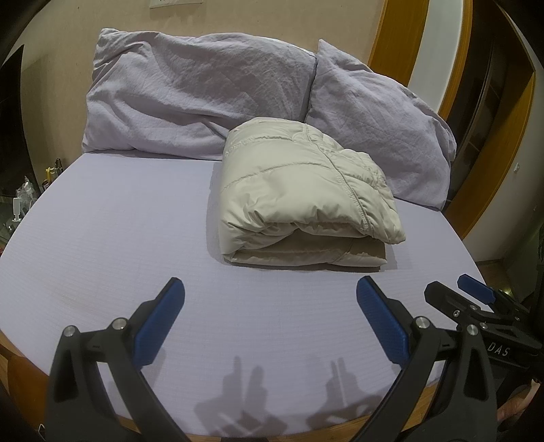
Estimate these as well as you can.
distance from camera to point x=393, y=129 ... 437 mm.
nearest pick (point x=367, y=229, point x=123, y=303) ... Point x=123, y=303.
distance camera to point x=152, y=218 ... 299 mm.
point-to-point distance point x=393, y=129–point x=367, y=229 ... 358 mm.
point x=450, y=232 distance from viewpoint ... 486 mm.
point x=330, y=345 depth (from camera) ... 212 mm.
